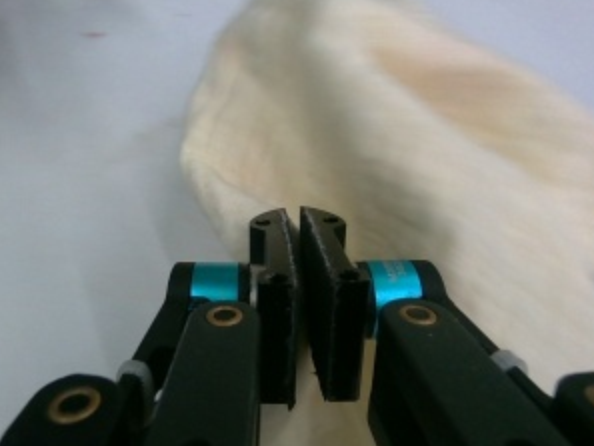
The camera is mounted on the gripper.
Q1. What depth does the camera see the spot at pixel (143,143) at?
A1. Around 0.197 metres.

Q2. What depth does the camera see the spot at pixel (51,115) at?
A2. Around 0.205 metres.

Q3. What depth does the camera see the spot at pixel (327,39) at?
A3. Around 0.199 metres.

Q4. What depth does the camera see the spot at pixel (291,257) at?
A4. Around 0.090 metres.

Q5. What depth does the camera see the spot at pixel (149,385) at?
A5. Around 0.064 metres.

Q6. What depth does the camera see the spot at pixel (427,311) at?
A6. Around 0.074 metres.

